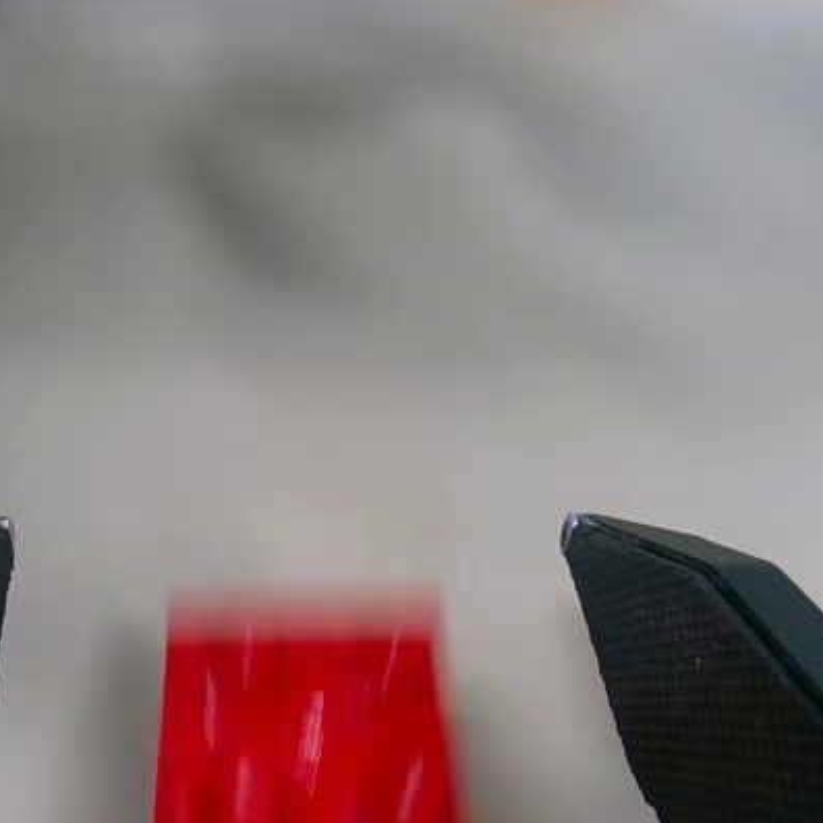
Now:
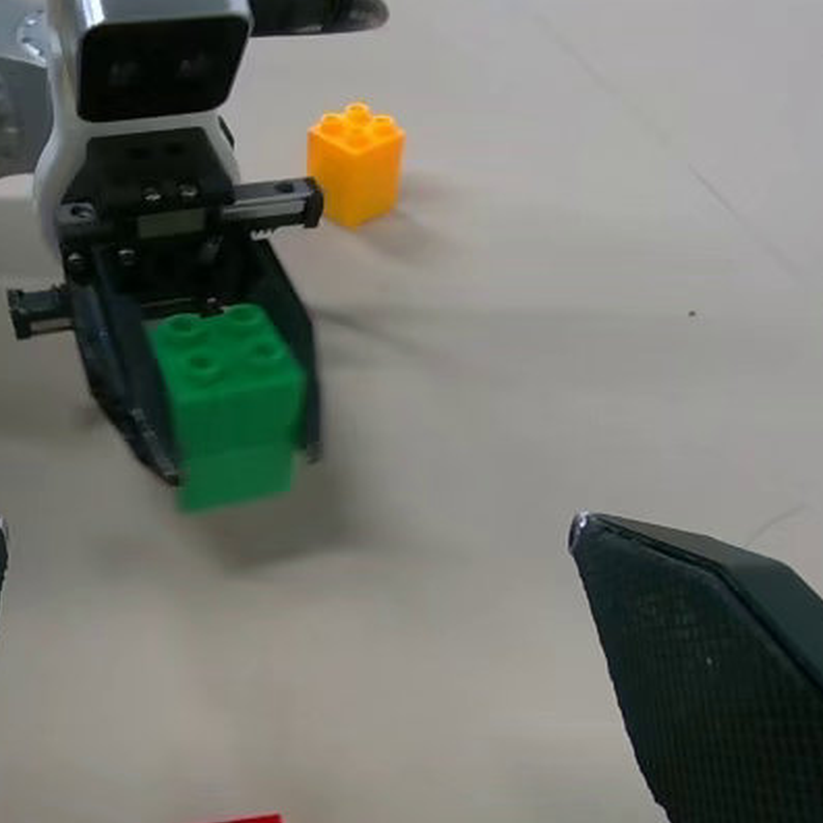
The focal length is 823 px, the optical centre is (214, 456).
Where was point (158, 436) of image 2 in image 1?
moved
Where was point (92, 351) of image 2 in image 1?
moved
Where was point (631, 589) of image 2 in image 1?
on the gripper
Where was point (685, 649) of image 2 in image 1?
on the gripper
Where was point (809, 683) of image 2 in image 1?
on the gripper
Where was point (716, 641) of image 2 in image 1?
on the gripper
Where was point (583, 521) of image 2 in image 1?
on the gripper
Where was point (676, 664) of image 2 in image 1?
on the gripper
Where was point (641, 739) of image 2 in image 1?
on the gripper
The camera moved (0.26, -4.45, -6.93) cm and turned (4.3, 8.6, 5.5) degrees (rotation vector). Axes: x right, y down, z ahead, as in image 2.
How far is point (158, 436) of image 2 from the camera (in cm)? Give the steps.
In image 1: it moved, so can't triangulate
Depth by eye ≈ 20.8 cm
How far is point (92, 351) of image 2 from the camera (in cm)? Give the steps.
In image 1: it moved, so can't triangulate
Depth by eye ≈ 22.7 cm
